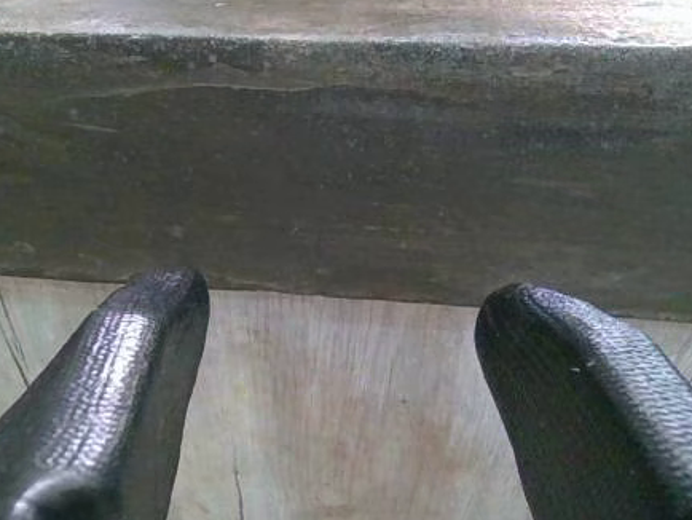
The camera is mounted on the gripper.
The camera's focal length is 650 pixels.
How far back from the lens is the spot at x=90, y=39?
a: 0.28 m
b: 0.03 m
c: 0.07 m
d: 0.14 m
d
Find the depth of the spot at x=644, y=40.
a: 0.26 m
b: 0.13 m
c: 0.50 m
b
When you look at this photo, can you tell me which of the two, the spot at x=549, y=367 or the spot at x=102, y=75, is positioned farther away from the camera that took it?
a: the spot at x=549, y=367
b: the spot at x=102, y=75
b
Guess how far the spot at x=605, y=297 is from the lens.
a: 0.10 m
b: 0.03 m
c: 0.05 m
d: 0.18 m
d
